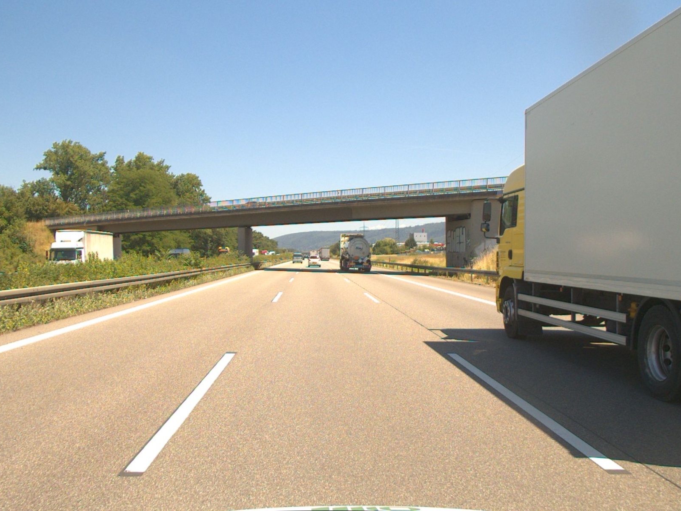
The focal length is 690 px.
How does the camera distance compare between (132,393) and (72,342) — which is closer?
(132,393)

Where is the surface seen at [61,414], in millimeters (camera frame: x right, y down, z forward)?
(-2646, 1440, 6481)

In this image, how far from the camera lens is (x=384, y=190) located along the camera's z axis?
202 feet

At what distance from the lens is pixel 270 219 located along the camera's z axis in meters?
72.7

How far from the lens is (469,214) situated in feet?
194

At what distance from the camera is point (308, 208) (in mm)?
67073

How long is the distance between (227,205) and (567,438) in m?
71.5

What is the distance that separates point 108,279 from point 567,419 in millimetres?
18529

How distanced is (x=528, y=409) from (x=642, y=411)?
1.15 metres

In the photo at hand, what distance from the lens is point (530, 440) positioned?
228 inches

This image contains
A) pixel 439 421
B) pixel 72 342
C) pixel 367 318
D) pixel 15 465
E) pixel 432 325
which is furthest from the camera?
pixel 367 318

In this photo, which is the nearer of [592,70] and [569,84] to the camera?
[592,70]

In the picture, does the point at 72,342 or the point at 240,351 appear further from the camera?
the point at 72,342

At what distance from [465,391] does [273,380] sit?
2343 millimetres

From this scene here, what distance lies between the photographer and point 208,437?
5843 millimetres

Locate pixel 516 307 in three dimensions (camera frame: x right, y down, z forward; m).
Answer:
(3.35, 0.94, 13.17)

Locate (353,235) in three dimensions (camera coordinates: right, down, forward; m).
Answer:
(1.28, -1.80, 65.76)

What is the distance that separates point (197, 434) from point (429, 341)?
7.31 meters

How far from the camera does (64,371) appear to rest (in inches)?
353

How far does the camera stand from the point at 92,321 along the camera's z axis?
1545 centimetres

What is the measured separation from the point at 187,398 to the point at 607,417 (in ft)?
14.0

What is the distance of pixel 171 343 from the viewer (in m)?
11.9

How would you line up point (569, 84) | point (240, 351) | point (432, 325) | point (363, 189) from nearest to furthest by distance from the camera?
point (569, 84) < point (240, 351) < point (432, 325) < point (363, 189)
